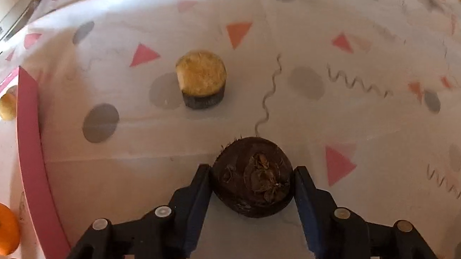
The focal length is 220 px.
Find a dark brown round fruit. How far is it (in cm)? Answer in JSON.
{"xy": [250, 196], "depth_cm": 9.9}
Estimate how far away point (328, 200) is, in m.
0.085
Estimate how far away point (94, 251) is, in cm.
4.7
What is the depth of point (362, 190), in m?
0.125
